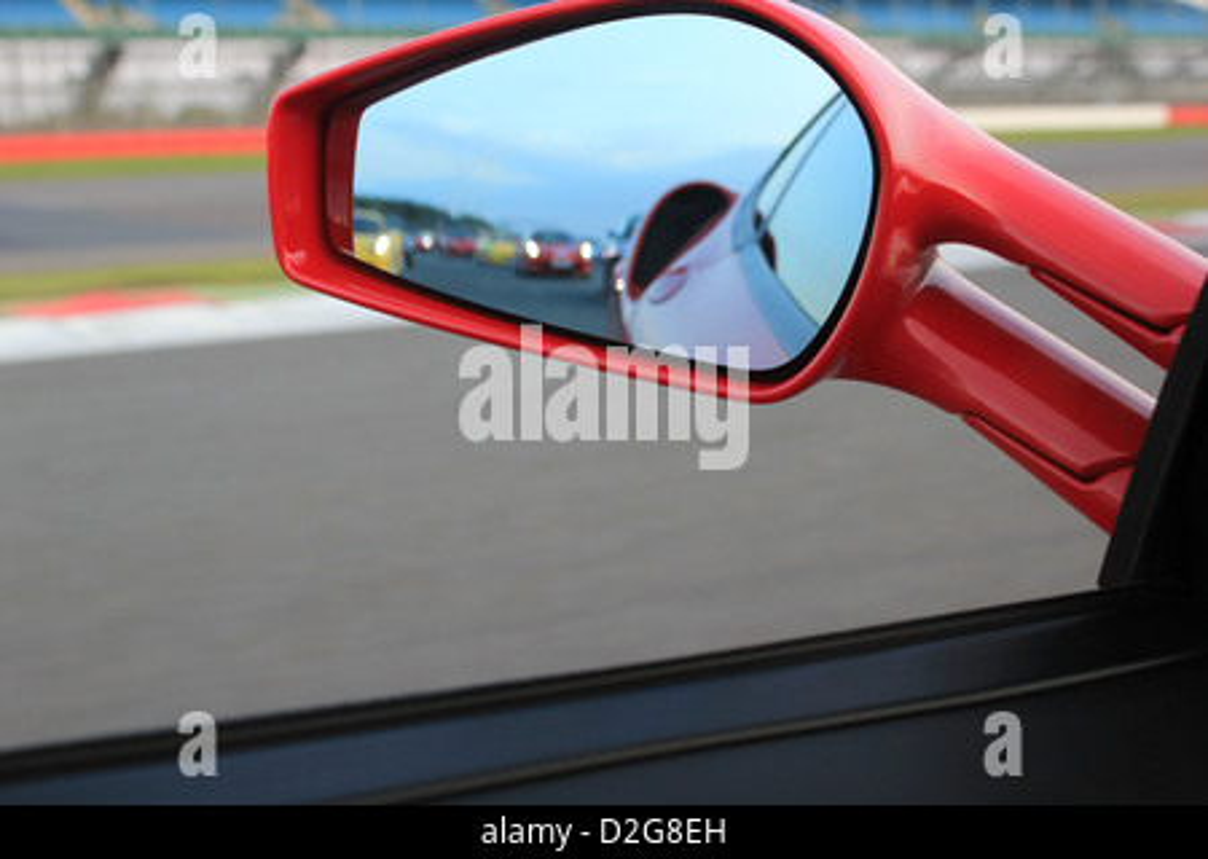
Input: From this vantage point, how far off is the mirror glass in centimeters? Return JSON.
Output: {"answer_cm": 80.4}
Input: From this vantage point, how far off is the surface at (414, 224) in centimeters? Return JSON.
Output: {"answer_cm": 83.4}
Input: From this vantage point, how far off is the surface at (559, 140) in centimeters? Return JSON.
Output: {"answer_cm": 81.8}
